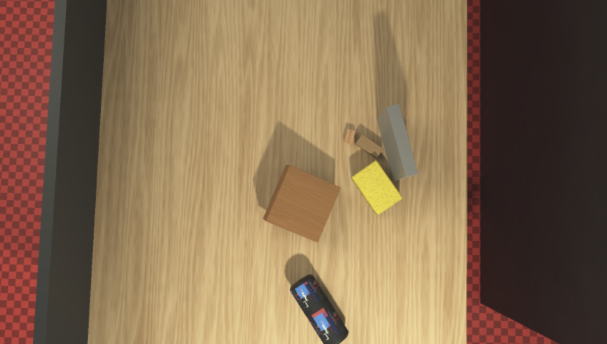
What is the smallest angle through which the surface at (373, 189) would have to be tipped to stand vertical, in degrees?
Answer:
90
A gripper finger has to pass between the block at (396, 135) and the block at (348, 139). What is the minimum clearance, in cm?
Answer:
5
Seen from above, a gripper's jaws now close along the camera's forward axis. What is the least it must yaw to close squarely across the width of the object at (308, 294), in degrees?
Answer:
57
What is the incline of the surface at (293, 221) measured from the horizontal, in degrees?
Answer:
12
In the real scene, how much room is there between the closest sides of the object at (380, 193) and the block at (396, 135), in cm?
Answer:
1
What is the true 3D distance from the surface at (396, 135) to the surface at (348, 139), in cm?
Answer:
14
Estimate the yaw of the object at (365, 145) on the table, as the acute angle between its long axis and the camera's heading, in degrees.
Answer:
56
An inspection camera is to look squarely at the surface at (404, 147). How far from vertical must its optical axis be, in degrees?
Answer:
0
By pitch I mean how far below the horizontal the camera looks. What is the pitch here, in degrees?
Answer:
86
